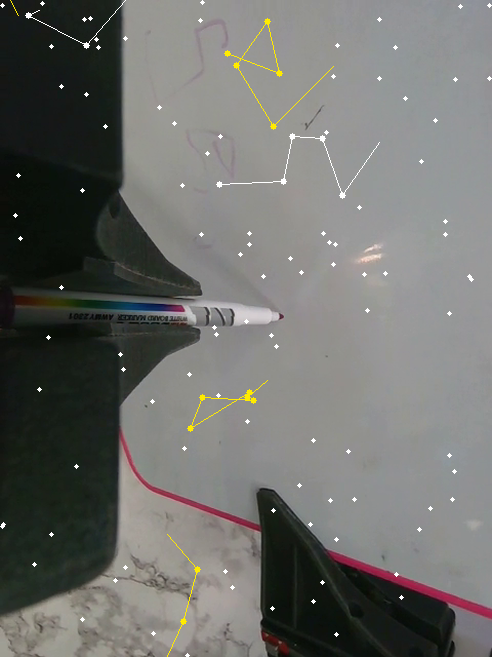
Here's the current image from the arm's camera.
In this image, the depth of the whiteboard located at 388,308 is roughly 16.9 centimeters.
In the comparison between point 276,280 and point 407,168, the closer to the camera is point 407,168.
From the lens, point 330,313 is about 18.6 centimeters away.
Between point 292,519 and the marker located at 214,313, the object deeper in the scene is point 292,519.
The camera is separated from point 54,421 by 3.3 centimeters.
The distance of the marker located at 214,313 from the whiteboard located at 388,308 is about 7.4 centimeters.
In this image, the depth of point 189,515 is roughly 41.9 centimeters.
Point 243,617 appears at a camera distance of 46.9 centimeters.
